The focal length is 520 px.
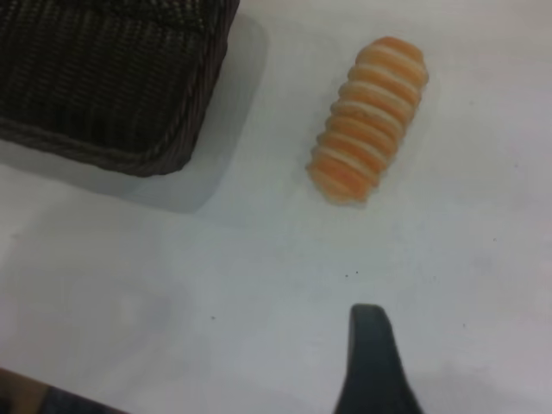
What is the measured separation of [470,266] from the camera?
16.27 inches

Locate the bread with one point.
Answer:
(370, 117)

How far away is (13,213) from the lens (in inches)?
18.54

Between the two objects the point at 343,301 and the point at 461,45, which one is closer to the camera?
the point at 343,301

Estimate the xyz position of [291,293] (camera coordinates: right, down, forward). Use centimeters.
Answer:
(1.6, 6.6, 42.2)

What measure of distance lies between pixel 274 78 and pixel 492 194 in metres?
0.21

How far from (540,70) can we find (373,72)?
6.05 inches

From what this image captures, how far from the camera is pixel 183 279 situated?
17.14 inches

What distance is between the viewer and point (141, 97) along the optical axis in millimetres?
480

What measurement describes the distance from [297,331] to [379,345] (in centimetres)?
31.7

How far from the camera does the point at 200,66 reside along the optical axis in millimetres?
390

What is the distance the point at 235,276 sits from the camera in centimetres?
43.1

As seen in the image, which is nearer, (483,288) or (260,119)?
(483,288)

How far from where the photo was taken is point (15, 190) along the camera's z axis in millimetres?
478

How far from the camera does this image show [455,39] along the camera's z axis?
47.7 cm

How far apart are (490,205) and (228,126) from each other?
0.761ft

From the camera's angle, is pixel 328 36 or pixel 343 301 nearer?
pixel 343 301

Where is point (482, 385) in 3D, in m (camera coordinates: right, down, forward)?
(0.154, 0.127, 0.386)
